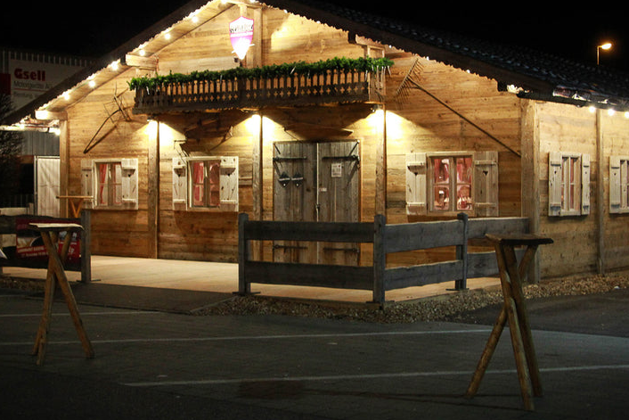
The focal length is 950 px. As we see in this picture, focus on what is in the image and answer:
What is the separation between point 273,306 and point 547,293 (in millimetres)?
4326

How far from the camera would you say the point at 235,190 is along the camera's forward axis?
60.5ft

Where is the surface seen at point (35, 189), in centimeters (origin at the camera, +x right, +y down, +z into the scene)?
(-800, -58, 2677)

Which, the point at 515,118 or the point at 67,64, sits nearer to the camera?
the point at 515,118

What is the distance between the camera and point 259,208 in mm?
18131

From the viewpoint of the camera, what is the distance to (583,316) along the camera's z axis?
12024 mm

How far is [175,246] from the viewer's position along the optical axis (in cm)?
1955

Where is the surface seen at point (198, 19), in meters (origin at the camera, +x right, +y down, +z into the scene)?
(-2.33, -3.82, 18.79)

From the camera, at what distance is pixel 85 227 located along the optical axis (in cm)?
1465

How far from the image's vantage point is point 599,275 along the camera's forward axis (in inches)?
651

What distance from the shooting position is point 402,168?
16.6 m

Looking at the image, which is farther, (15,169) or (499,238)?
(15,169)

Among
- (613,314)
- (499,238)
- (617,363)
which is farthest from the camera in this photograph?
(613,314)

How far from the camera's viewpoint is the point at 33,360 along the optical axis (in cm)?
890

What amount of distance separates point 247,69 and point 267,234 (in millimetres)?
5448

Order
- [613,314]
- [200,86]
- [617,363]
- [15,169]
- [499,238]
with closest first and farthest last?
1. [499,238]
2. [617,363]
3. [613,314]
4. [200,86]
5. [15,169]

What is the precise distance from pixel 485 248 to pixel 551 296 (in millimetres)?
1840

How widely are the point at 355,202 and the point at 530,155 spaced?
342 cm

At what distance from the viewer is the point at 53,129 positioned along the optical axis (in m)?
21.8

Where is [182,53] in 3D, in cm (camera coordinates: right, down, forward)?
(-272, -323, 1931)

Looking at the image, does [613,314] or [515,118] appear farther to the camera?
[515,118]

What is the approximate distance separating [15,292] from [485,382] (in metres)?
8.86

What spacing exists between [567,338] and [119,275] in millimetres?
8509
